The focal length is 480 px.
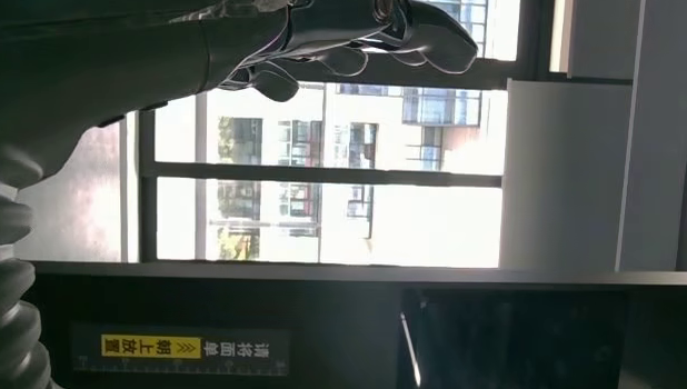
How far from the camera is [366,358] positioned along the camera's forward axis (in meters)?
0.41

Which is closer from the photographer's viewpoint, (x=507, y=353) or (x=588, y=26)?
(x=507, y=353)

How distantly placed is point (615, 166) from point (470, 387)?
6.046 feet

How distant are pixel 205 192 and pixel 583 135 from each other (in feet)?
5.29

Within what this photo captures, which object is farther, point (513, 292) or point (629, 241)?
point (629, 241)

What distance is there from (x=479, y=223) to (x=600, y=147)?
1.924ft

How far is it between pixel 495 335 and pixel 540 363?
0.165 ft

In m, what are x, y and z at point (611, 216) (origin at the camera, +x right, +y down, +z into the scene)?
(1.113, 0.090, 1.956)

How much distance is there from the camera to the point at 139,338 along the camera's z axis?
0.40 metres

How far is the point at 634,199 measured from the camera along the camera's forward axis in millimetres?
1873

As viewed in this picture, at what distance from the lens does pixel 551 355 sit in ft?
1.37

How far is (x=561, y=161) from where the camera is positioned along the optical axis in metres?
1.94

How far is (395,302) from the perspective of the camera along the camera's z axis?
1.328ft

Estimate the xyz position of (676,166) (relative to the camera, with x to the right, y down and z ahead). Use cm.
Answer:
(131.7, -11.2, 185.0)

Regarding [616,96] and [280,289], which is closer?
[280,289]

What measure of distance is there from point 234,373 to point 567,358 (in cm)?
29.0

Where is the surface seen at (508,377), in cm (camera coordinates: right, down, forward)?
(14.5, 16.0, 41.9)

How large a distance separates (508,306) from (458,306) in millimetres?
43

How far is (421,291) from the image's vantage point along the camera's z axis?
40.4cm

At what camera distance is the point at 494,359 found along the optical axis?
41.5 cm

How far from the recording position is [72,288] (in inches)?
15.57
